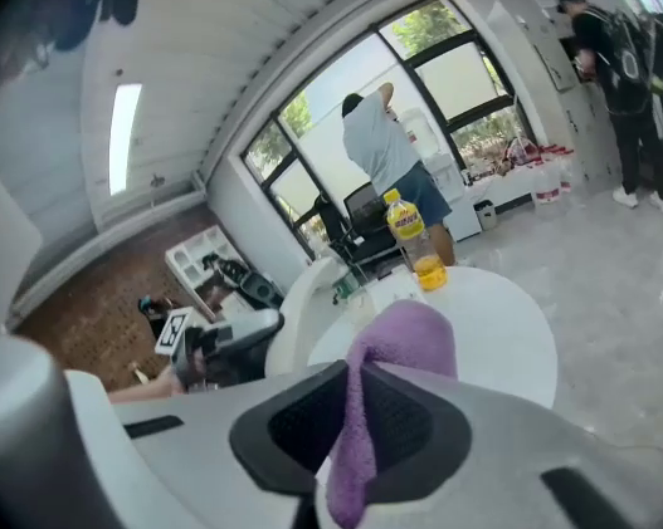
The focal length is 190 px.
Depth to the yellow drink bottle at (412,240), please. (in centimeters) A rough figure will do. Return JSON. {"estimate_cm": 36}
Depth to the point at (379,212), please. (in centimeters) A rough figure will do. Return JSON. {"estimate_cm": 191}
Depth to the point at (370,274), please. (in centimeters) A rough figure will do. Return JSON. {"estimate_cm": 234}
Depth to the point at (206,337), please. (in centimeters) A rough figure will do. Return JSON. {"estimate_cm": 20}
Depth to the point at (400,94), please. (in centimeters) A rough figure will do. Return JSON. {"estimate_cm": 164}
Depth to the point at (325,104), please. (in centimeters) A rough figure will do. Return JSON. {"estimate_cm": 207}
